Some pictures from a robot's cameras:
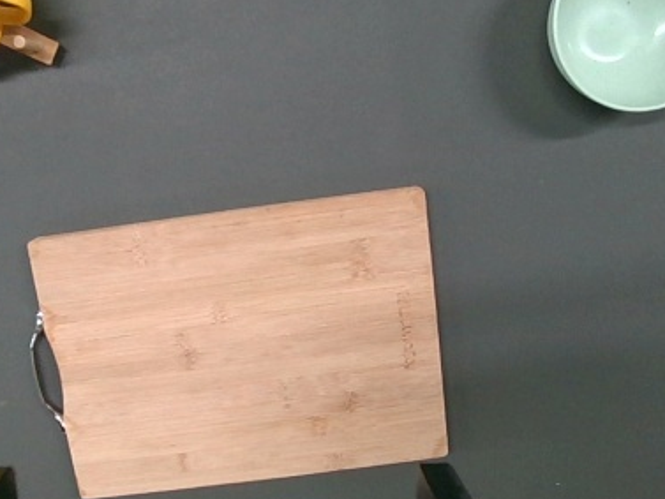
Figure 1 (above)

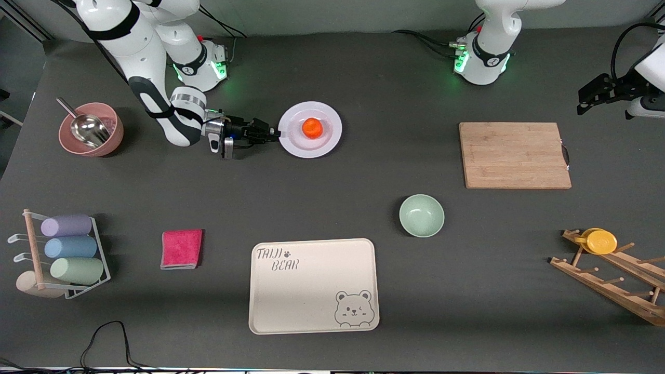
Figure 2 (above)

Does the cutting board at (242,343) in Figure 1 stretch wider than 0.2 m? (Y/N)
Y
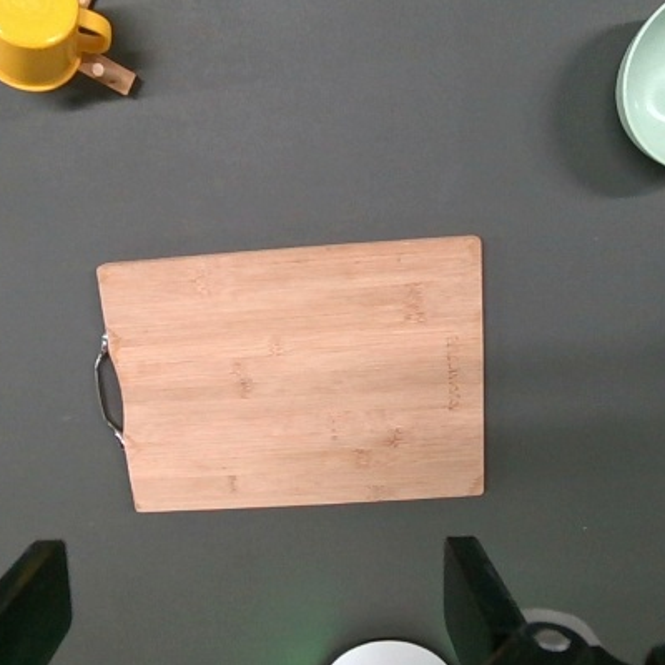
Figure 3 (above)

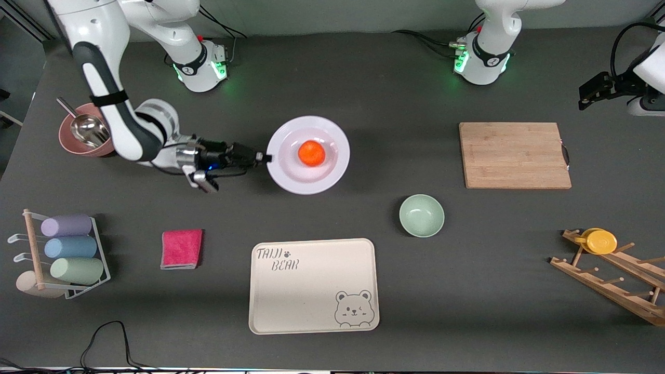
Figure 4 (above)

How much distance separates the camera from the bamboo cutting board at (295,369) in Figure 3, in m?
That's 0.575 m.
